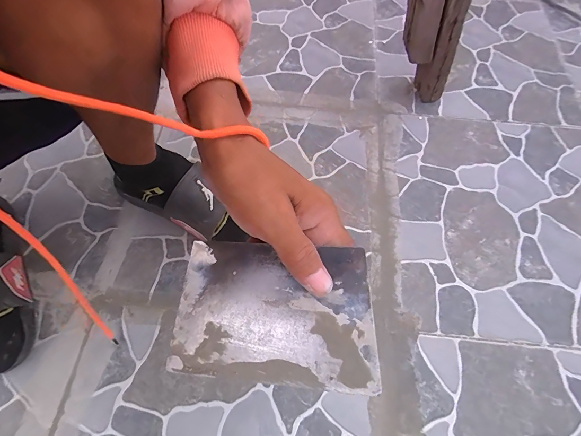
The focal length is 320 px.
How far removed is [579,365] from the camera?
409 millimetres

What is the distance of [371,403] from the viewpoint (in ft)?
1.26

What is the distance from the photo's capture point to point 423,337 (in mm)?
422

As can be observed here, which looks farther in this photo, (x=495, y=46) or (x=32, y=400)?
(x=495, y=46)

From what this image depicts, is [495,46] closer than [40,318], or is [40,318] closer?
[40,318]

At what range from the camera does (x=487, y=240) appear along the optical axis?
48.5 cm

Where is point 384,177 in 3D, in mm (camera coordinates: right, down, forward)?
(157, -67, 533)

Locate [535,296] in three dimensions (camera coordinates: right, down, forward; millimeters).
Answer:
(343, 110, 447)

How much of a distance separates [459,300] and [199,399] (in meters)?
0.36

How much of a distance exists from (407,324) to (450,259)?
0.399ft

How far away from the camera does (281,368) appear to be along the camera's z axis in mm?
207

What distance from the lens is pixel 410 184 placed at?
1.741ft

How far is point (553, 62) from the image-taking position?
2.162ft

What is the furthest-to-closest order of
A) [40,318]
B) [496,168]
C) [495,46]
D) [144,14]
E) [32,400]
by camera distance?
1. [495,46]
2. [496,168]
3. [40,318]
4. [32,400]
5. [144,14]

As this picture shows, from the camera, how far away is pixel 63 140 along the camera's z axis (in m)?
0.54

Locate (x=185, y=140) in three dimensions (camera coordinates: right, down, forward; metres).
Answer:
(-0.177, -0.132, 0.540)

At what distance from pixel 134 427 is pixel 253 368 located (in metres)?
0.27

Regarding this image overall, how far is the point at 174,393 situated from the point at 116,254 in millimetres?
210

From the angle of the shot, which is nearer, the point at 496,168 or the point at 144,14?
the point at 144,14

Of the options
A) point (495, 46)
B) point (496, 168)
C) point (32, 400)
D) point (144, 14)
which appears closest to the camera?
point (144, 14)

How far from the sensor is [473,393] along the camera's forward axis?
1.289ft

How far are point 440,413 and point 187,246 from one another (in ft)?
1.29

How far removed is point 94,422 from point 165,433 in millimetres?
84
